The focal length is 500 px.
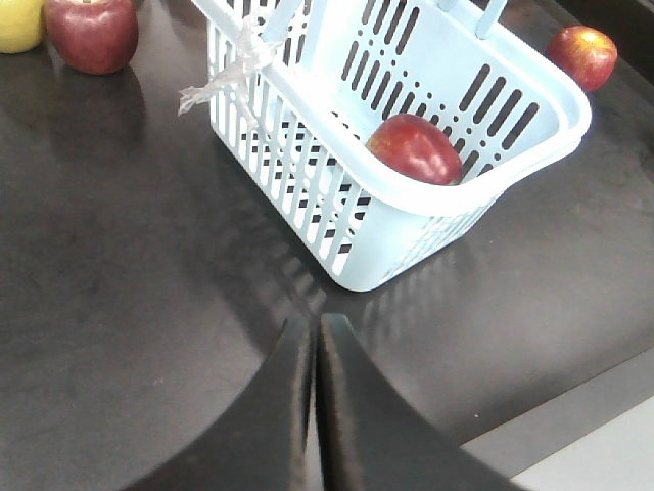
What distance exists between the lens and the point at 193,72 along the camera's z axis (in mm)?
512

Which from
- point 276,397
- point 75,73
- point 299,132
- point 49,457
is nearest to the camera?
point 276,397

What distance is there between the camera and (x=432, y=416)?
34.4 centimetres

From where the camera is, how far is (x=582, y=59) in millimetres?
574

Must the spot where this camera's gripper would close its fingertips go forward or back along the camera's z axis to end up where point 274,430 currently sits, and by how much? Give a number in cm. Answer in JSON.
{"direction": "back", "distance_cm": 5.0}

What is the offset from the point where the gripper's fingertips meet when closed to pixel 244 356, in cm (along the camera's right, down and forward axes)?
(-4.8, 6.1, 22.0)

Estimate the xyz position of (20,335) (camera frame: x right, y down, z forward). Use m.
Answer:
(-0.184, 0.072, 0.318)

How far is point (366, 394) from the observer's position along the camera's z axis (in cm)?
8.1

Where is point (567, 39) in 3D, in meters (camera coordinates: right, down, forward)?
(0.290, -0.208, 0.584)

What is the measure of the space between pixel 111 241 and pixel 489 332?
29.5 cm

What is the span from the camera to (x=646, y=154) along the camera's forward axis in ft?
1.924

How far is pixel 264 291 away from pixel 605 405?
25.2 centimetres

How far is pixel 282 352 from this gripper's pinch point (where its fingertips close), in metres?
0.026

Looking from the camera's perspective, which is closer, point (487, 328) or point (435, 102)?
point (487, 328)

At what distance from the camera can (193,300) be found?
14.07 inches

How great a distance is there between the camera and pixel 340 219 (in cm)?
32.9

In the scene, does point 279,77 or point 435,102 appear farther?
point 435,102

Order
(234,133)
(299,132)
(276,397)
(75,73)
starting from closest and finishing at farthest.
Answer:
1. (276,397)
2. (299,132)
3. (234,133)
4. (75,73)

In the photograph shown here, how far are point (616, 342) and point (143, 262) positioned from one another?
1.245 feet

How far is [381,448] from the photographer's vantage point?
0.215 ft

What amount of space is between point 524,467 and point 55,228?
1.167 ft

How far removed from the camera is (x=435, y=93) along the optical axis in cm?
43.7

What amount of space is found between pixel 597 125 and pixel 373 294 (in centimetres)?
39.4

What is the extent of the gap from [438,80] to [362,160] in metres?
0.200

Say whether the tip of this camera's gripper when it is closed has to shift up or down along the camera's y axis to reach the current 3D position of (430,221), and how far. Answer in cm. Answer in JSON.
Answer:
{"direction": "up", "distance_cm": 3.0}

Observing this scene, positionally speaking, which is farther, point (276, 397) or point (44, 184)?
point (44, 184)

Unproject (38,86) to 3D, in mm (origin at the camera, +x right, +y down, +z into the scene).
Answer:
(-246, -119, 453)
